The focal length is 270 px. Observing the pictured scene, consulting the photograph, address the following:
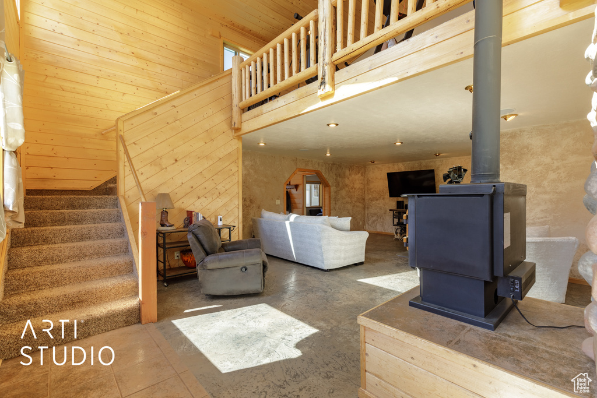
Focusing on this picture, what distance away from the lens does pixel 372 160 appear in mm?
8047

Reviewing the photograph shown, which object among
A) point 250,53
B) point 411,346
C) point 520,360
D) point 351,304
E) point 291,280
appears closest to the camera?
point 520,360

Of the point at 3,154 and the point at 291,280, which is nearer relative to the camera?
the point at 3,154

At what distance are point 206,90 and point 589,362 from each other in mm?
5000

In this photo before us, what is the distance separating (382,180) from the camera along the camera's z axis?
8.99 m

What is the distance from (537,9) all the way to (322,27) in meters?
1.96

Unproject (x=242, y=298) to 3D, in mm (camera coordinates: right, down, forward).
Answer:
(-677, 1205, 3328)

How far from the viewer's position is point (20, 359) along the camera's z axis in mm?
2102

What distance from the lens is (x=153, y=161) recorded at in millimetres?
4047

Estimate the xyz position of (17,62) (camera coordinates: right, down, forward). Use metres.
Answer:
(-2.31, -1.12, 2.25)

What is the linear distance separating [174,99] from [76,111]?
64.2 inches

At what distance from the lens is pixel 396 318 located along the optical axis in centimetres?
150

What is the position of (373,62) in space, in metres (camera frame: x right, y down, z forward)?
(0.75, -1.37, 2.74)

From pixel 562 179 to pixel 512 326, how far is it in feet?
12.8

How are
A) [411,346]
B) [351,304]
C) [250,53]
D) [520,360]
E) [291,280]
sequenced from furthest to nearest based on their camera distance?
[250,53], [291,280], [351,304], [411,346], [520,360]

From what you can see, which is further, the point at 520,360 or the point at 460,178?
the point at 460,178

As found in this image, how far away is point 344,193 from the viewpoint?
8836 millimetres

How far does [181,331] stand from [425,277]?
7.07 ft

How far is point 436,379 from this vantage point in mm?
1245

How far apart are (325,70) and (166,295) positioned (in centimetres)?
333

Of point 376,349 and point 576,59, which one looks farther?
point 576,59

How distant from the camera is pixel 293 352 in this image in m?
2.15

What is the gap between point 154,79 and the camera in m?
5.06
